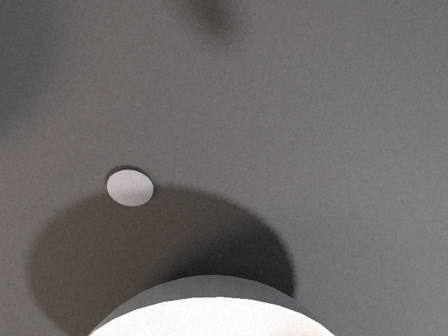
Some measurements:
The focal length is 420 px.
Question: How far apart, point to point, are the point at x=19, y=187 and the coin at x=130, y=186? Report lengths in centimetres. Round it. Leave out the unit.
Answer: 5

Question: What is the depth value of the coin at x=130, y=186? Report lengths in centimetres. Round it. Leave out the unit.
Answer: 20

Question: camera to the point at x=432, y=303 distance pls
Report lengths in centimetres. Round it. Leave out the unit.
Answer: 25

Question: The point at x=89, y=106 or the point at x=407, y=215, which one's closer?
Answer: point at x=89, y=106

Question: The point at x=436, y=308 is how far from the camera? Report lengths in centimetres. Round it. Leave out the unit.
Answer: 26

Question: How far does the point at x=217, y=225 lie from the point of view of this shot? Report lengths in centimetres. Round it. Leave out the unit.
Answer: 21

Question: What's the depth to the point at x=19, y=187? Report lengths in centimetres. Round it. Leave out the unit.
Answer: 20

Question: distance from the point at x=282, y=301 to the point at x=89, y=106? Report lengths in centimetres. Round it. Leave out the unit.
Answer: 12

